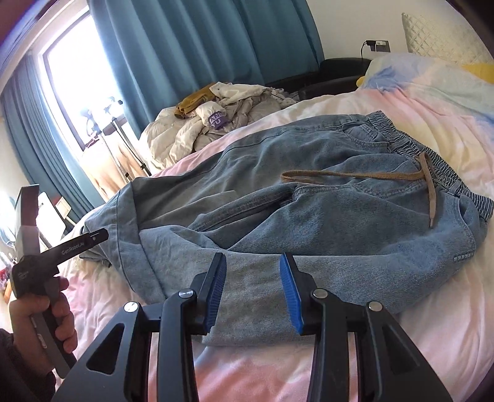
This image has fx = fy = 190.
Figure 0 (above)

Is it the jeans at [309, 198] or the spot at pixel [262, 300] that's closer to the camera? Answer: the spot at pixel [262, 300]
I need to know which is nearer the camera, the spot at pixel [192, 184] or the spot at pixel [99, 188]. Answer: the spot at pixel [192, 184]
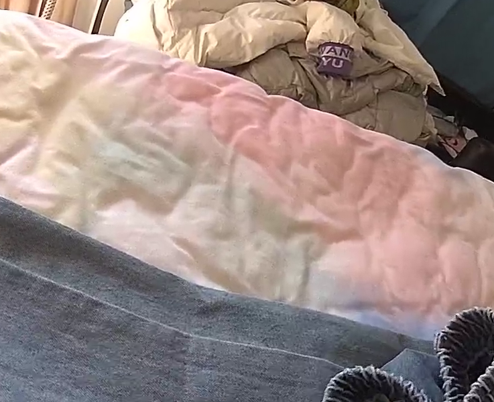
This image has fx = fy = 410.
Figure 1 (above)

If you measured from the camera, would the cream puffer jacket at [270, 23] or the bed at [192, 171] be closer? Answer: the bed
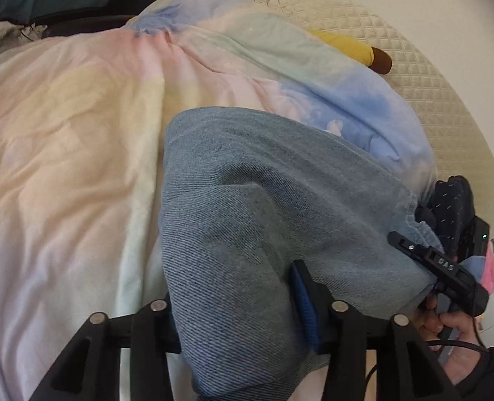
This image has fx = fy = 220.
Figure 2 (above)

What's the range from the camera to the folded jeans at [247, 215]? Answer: roughly 4.1 in
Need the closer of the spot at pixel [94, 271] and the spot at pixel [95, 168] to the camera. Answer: the spot at pixel [94, 271]
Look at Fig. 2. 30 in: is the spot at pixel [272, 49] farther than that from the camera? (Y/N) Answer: N
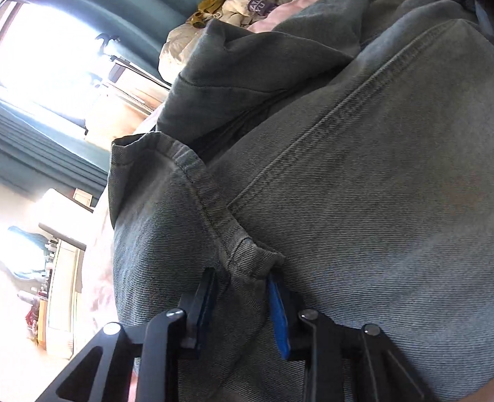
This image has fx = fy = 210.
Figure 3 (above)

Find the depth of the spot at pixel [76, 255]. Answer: roughly 36.1 in
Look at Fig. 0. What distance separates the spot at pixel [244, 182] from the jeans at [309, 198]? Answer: roughly 6.1 in
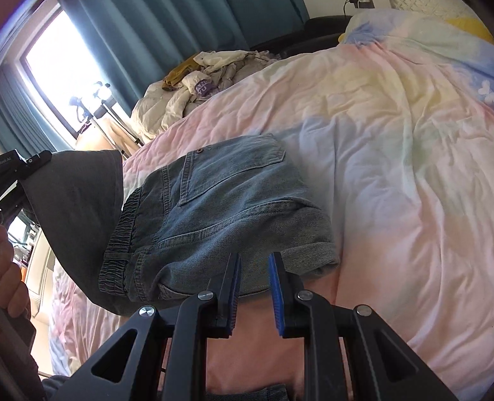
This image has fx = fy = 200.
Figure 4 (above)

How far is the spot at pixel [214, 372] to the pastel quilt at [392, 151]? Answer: roughly 15.2 in
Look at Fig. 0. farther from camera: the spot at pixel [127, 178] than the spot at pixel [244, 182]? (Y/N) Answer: Y
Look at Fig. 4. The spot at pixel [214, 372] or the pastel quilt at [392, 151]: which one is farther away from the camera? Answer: the pastel quilt at [392, 151]
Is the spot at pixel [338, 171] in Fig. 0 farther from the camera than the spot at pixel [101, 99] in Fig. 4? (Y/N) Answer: N
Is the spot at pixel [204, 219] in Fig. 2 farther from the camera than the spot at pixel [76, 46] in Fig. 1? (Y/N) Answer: N
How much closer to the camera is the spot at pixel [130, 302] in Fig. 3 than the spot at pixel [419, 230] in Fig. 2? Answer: 4.9 in
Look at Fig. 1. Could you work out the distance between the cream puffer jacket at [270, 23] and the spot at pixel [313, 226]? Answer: roughly 27.5 in
